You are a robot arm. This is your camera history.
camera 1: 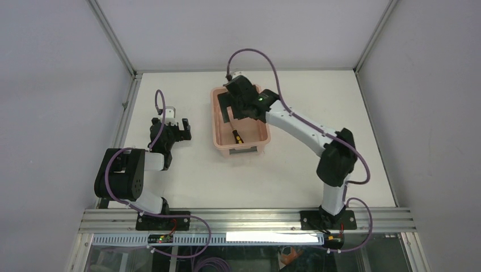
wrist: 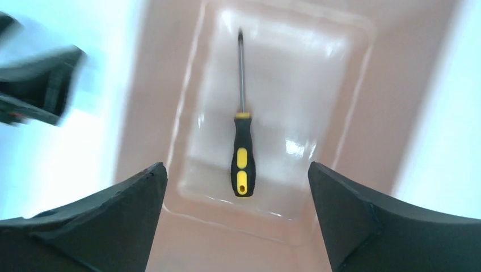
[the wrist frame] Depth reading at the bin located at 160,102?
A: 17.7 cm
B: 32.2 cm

B

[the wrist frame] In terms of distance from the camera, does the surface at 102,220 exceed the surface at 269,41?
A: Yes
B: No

B

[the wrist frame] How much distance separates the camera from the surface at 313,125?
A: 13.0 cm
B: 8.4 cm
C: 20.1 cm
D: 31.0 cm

D

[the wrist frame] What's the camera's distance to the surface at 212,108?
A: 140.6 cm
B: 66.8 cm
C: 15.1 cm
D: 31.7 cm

D

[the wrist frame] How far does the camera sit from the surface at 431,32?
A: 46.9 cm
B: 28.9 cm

B

